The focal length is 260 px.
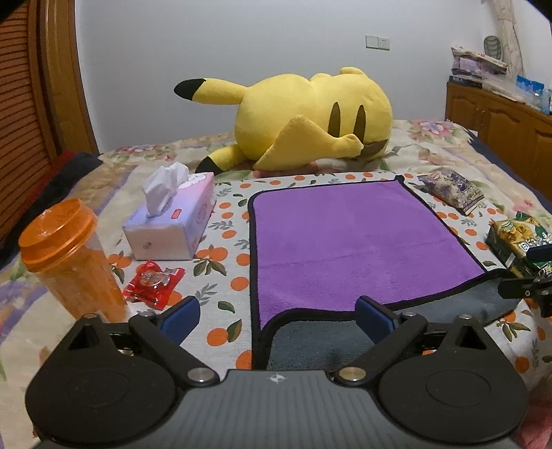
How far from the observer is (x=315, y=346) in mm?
189

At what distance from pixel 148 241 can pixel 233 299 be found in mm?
140

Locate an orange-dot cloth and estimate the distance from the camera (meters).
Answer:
(224,256), 0.323 meters

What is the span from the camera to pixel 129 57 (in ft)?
3.757

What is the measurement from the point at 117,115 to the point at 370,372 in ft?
6.454

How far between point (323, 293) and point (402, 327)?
0.178 m

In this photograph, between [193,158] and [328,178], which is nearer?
[328,178]

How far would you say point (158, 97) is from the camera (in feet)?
4.463

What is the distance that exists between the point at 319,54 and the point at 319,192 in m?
1.378

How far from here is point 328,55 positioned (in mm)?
1292

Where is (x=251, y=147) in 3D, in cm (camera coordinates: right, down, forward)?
(-6.3, -21.1, 56.2)

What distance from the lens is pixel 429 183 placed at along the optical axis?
1.402ft

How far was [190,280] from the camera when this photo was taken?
0.291 m

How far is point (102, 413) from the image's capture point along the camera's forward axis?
36mm

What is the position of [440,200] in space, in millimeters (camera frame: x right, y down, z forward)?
(307, -74, 413)

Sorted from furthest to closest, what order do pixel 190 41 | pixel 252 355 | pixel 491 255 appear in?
pixel 190 41 > pixel 491 255 > pixel 252 355

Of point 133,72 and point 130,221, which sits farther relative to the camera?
point 133,72

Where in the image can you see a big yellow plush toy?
(311,117)

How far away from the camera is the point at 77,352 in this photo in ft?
0.183
